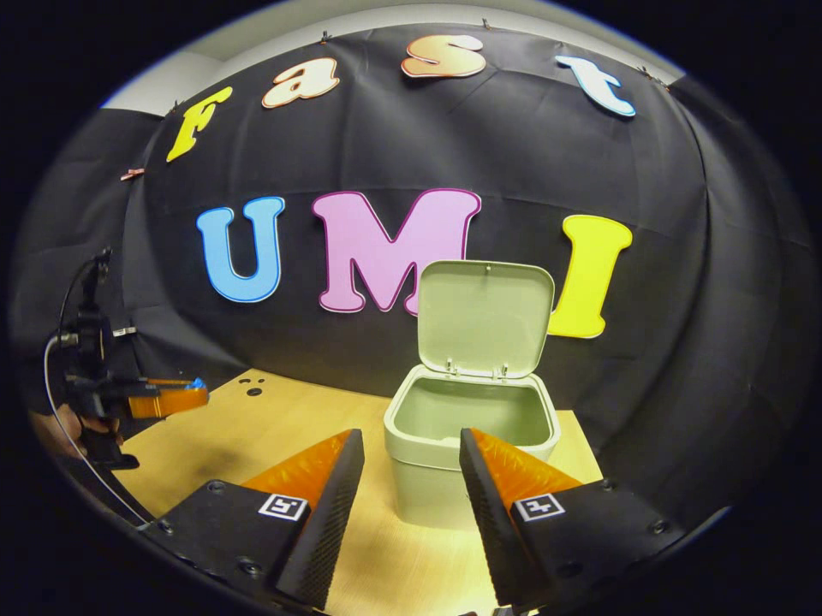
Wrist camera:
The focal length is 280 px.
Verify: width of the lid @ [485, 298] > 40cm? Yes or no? No.
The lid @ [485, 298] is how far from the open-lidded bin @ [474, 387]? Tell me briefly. Roughly 16.6cm.
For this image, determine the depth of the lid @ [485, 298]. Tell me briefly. It's roughly 36.5cm from the lens.
